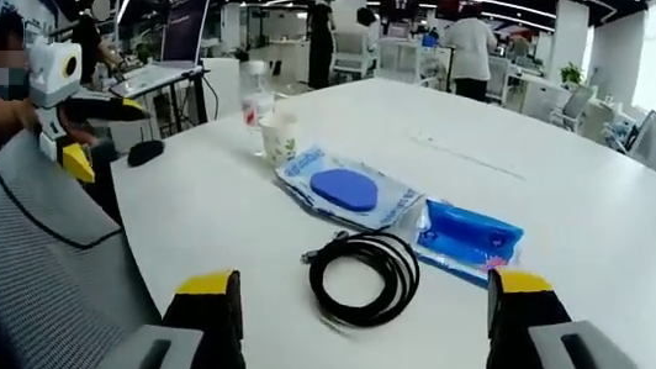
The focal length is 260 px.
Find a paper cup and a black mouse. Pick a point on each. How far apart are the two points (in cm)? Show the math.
Paper cup: pixel (278, 126), depth ≈ 40.7 cm
Black mouse: pixel (143, 151), depth ≈ 41.7 cm
Offset across the image ≈ 34.1 cm
Depth offset = 41.7 - 40.7 = 1.0 cm
Straight-line distance = √(offset across the image² + depth offset²) = √(34.1² + 1.0²) = 34.1 cm
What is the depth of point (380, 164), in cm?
48.0
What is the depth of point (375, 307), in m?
0.220
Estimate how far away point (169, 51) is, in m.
0.690
